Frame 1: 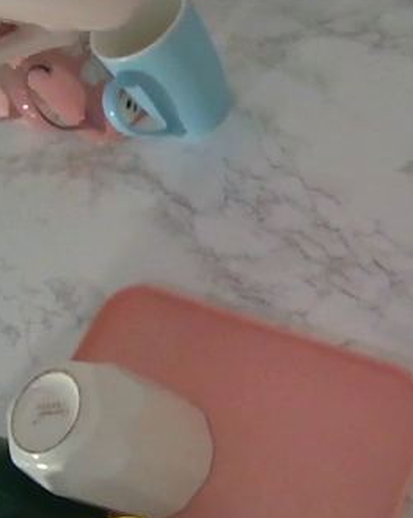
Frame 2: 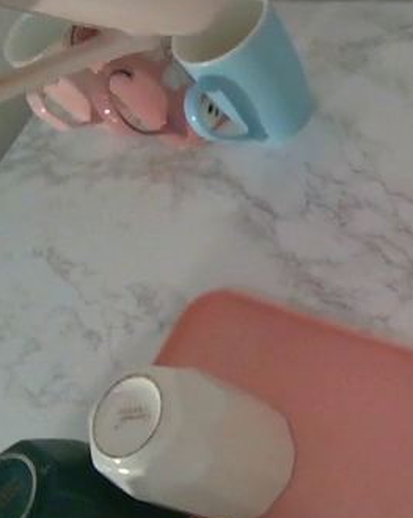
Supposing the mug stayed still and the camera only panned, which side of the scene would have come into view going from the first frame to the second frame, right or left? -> left
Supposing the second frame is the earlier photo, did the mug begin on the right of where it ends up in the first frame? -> yes
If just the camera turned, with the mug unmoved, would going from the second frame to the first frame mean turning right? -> yes
